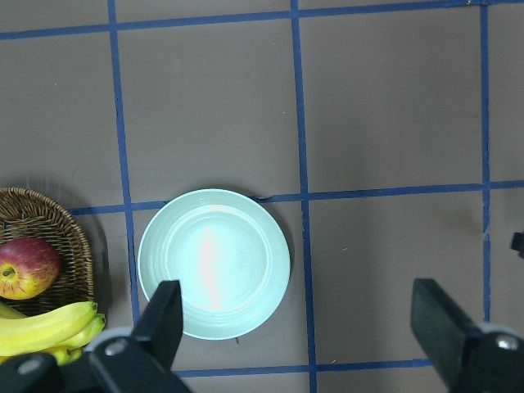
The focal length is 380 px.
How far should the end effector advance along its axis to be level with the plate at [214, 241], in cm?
33.8 cm
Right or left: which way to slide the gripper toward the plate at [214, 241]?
left
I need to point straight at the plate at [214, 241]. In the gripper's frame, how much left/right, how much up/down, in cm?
left 9.2 cm and down 9.4 cm
